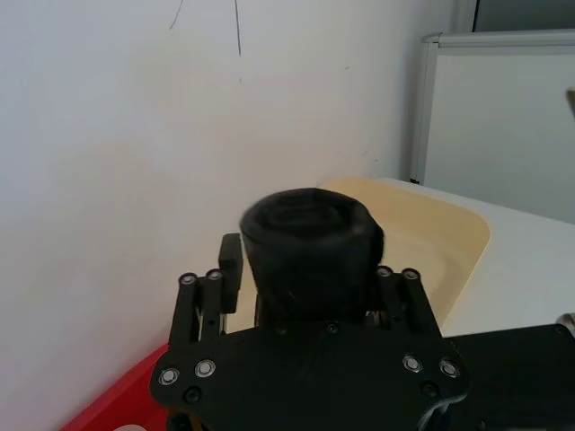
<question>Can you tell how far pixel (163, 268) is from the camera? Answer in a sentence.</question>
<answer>Its depth is about 37.9 centimetres.</answer>
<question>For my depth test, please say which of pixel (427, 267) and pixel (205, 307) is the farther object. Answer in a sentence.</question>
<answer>Pixel (427, 267) is deeper.</answer>
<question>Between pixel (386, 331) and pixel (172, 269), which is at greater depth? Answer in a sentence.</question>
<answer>Pixel (172, 269) is further.</answer>
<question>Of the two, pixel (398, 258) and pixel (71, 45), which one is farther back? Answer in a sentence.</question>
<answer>That would be pixel (398, 258).</answer>
